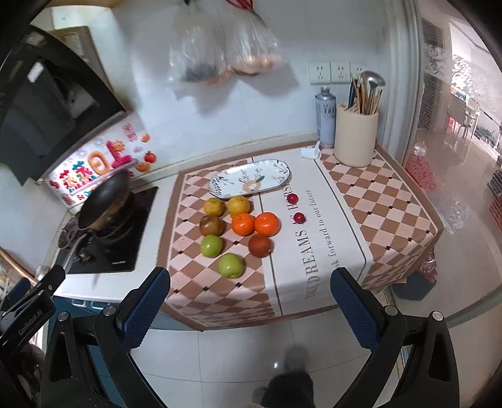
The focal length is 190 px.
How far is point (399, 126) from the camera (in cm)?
55.9
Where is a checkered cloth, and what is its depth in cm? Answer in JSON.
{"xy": [376, 201], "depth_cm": 49.5}
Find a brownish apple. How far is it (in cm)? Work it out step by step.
Location: (212, 225)
Edge pixels: (213, 215), (213, 234)
Size in the image = 234 − 215 = 19 px
Actual size ≈ 5.2 cm
Depth = focal length × actual size ÷ size in the image = 190 × 5.2 ÷ 19 = 52.0 cm
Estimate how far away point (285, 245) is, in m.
0.48
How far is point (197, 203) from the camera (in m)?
0.65
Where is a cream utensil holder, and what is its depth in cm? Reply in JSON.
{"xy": [356, 138], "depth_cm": 52.5}
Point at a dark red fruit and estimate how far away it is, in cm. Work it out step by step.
Location: (259, 245)
Edge pixels: (248, 244), (271, 248)
Size in the image = √((271 − 248)² + (248 − 244)²) = 23 px
Actual size ≈ 5.5 cm
Depth = focal length × actual size ÷ size in the image = 190 × 5.5 ÷ 23 = 45.4 cm
